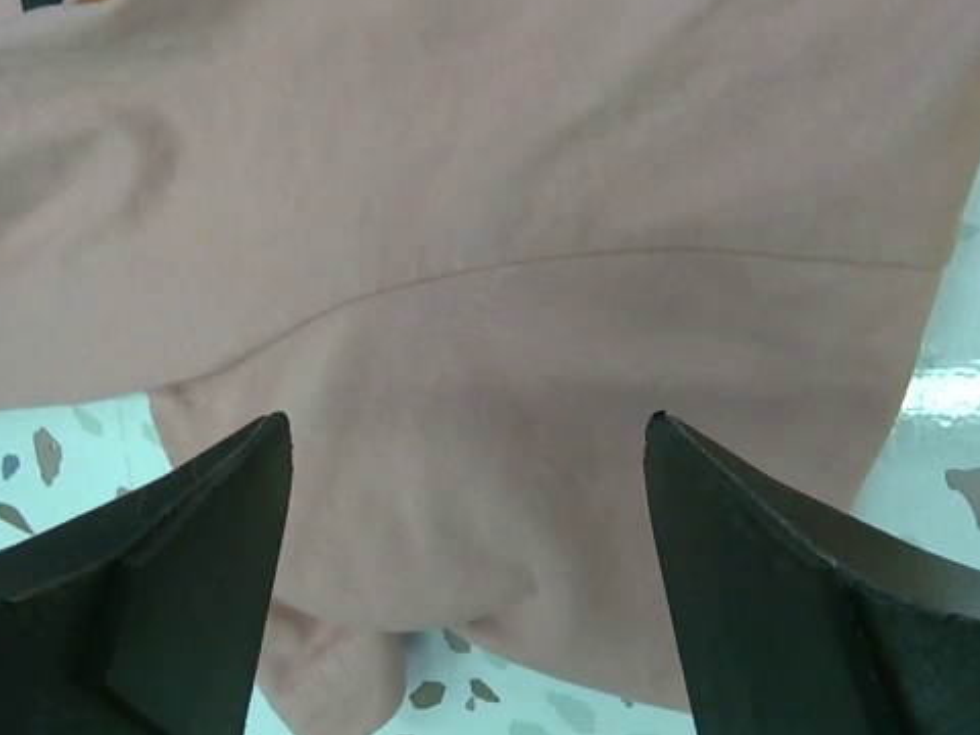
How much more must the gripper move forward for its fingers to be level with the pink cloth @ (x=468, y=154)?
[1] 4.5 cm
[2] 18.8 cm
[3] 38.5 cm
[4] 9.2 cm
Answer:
4
